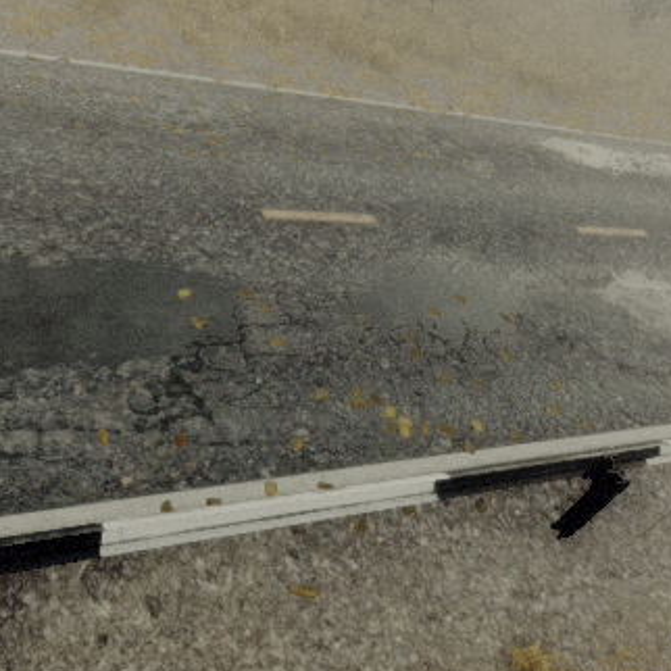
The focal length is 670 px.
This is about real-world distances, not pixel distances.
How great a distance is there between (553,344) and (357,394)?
294 cm

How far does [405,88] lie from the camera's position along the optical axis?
1330 centimetres

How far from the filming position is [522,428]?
6815 mm

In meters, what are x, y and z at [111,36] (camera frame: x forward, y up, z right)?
(10.75, 4.47, -3.46)

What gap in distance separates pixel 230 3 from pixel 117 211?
26.5 ft

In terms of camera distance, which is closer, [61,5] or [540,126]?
[61,5]

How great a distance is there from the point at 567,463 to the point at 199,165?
18.0ft

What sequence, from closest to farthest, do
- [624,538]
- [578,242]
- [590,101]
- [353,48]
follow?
[624,538] → [578,242] → [353,48] → [590,101]

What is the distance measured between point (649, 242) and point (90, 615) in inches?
392

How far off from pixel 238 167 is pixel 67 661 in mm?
6287

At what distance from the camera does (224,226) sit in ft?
24.8

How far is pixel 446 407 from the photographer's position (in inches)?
262

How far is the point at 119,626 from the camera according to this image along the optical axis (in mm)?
4156

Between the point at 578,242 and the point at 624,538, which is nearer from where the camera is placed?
the point at 624,538

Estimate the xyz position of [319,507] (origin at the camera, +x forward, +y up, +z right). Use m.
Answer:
(4.42, -1.19, -0.11)

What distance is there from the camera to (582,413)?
288 inches

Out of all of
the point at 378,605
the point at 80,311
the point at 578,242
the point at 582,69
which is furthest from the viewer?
the point at 582,69

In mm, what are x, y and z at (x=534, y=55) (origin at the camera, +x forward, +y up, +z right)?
(16790, 6283, 4514)

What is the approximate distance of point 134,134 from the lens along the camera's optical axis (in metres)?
8.45

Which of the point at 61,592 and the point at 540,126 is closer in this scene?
the point at 61,592

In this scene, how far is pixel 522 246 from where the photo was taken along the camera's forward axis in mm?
9514

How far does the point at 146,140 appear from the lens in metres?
8.42

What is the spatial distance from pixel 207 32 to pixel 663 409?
31.6ft
